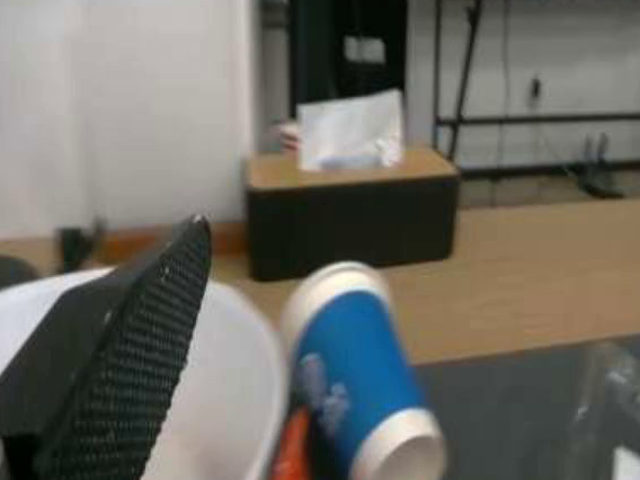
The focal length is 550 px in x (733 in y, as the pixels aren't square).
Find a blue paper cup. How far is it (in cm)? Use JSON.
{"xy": [356, 383], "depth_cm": 32.6}
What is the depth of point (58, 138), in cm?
57.3
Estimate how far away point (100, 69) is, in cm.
52.5
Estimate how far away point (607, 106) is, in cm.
290.5
